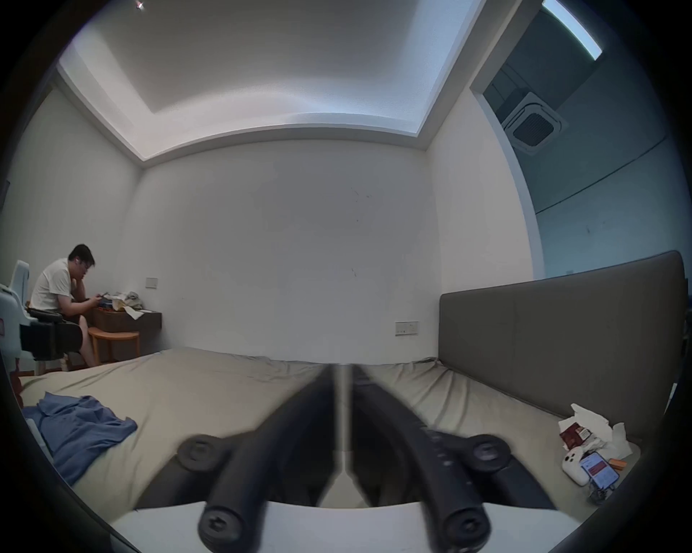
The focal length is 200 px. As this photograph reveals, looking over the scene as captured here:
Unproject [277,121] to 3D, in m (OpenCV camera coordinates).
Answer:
(-0.646, -1.461, 1.489)

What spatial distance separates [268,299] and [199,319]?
0.610 metres

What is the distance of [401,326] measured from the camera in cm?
138.5

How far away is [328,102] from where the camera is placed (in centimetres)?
151.9

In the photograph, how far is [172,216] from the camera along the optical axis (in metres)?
1.375

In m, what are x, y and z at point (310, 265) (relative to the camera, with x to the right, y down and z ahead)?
(-0.251, -0.078, 1.405)

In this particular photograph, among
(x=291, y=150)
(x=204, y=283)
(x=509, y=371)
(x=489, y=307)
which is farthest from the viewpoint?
(x=291, y=150)

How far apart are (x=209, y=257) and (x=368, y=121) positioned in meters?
1.827

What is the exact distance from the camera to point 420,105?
1459 mm

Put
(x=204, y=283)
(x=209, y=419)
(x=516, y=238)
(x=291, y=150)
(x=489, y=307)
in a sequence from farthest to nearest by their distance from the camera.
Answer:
(x=291, y=150)
(x=204, y=283)
(x=489, y=307)
(x=516, y=238)
(x=209, y=419)

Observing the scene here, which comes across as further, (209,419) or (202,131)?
(202,131)

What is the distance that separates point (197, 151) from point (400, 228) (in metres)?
2.164

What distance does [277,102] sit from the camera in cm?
147.9

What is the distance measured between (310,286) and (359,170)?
102.2cm

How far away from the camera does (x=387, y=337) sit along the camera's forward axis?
1.368 m

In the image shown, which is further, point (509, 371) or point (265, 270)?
point (265, 270)

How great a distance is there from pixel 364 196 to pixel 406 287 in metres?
0.760

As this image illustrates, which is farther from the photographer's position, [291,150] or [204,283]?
[291,150]

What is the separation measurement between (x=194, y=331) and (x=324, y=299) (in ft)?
3.515

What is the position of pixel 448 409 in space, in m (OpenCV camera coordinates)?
(0.398, 0.514, 0.621)

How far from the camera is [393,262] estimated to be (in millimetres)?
1450

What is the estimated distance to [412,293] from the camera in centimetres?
142.5

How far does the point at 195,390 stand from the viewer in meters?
0.637
